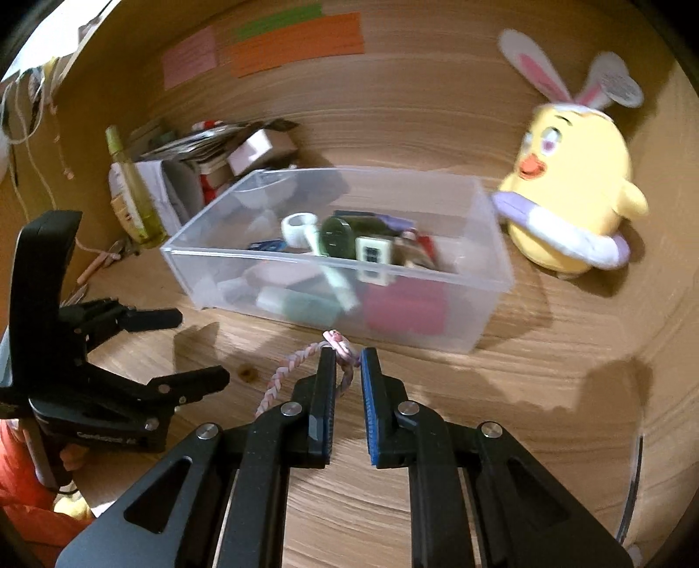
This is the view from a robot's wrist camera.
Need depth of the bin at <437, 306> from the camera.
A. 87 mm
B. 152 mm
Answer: B
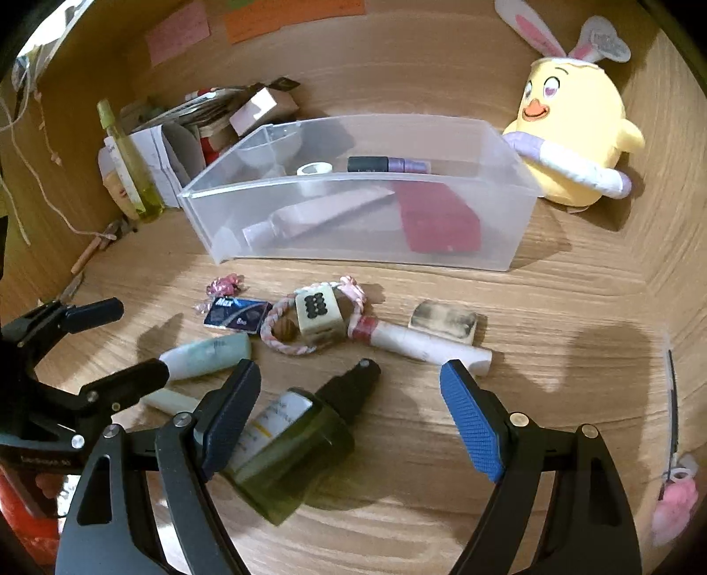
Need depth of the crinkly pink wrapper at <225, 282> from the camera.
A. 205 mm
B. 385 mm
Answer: A
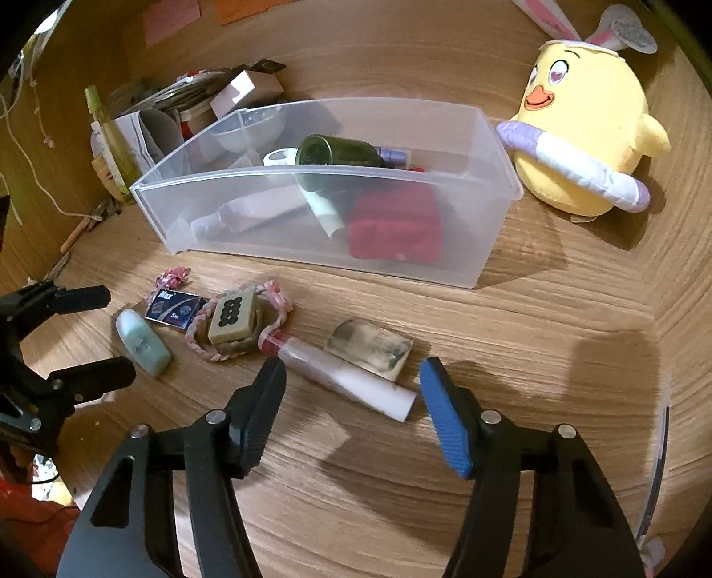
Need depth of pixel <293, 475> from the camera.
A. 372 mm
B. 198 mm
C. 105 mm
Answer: C
